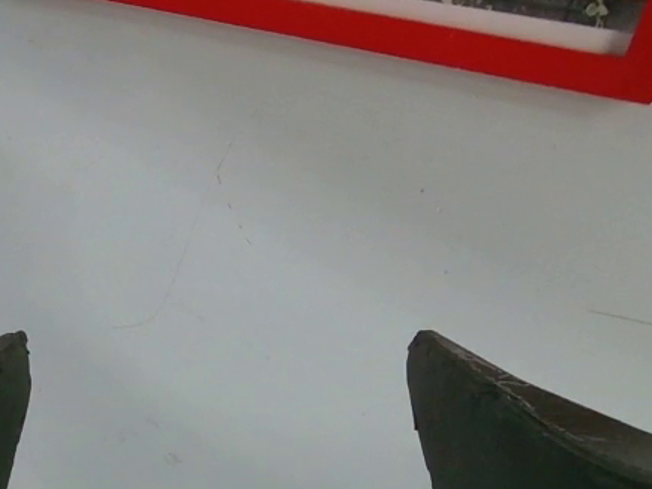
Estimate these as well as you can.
**Find the depth of point column 615, row 461.
A) 4.0 cm
B) 1.0 cm
C) 8.1 cm
D) 2.0 cm**
C

**Does point column 44, row 362 lie beyond 100 cm of the camera?
A) Yes
B) No**
B

**How far from the camera would you say point column 110, row 15 is?
A) 90.9 cm
B) 44.4 cm**
B

**From point column 105, row 71, how far is point column 615, row 461?
A) 7.0 cm
B) 12.9 cm
C) 44.1 cm
D) 23.9 cm**
C

**If I'm looking through this camera, how far away is point column 105, row 71?
A) 20.5 cm
B) 44.8 cm**
B

**How far is point column 150, row 164 from point column 110, row 15?
A) 11.0 cm
B) 42.6 cm
C) 21.6 cm
D) 84.0 cm**
A

